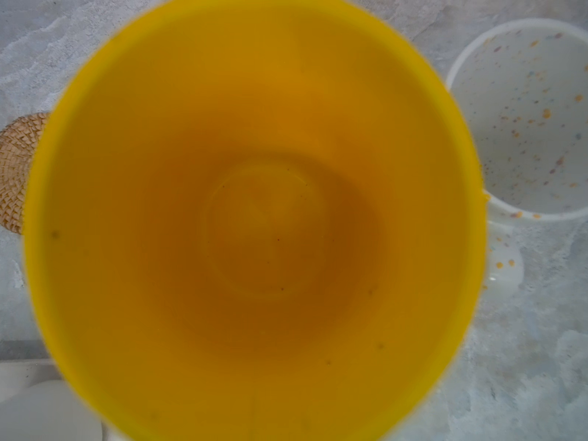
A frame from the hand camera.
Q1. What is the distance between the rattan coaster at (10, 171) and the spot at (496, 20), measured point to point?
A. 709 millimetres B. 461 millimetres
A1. B.

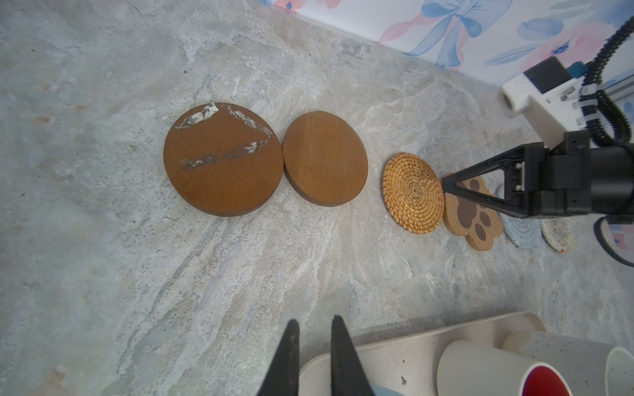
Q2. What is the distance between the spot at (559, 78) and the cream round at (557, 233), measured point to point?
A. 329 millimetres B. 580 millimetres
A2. A.

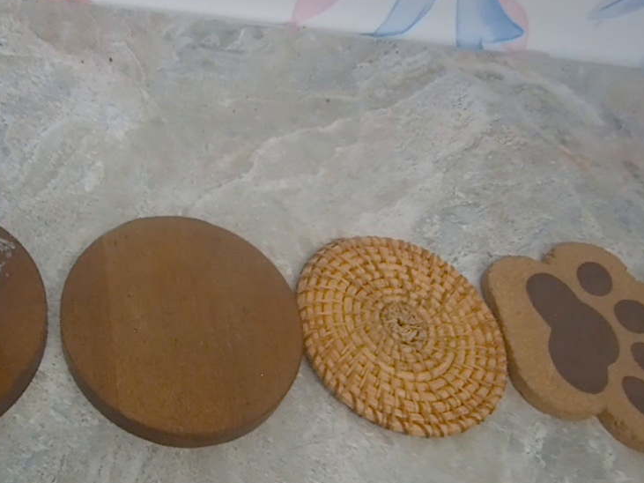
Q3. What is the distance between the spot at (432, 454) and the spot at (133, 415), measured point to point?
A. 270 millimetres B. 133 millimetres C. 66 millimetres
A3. B.

